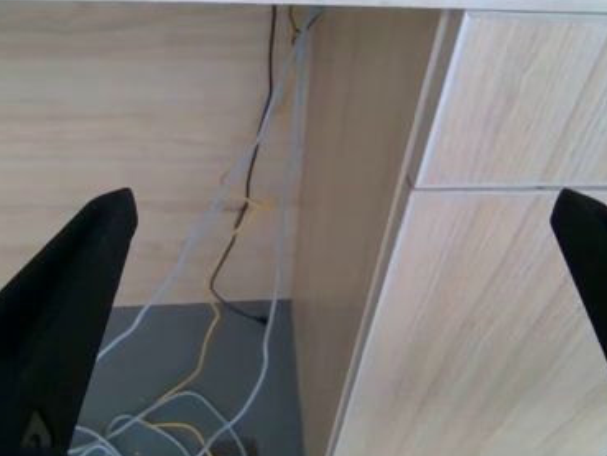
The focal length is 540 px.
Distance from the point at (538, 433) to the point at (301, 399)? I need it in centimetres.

That's roughly 50.2 cm.

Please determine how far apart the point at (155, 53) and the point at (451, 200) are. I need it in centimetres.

Roughly 61.8 cm in a straight line.

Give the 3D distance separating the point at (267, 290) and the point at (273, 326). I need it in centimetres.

It comes to 8.6 cm.

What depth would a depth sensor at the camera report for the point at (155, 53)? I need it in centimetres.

About 82.7 cm from the camera.

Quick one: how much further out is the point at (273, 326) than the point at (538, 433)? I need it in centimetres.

The point at (273, 326) sits 54.5 cm further back.

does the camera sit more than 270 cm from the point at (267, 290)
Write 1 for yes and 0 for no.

0

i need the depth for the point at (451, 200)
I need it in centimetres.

Its depth is about 36.5 cm.

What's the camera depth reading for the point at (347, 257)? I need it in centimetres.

Close to 59.8 cm.

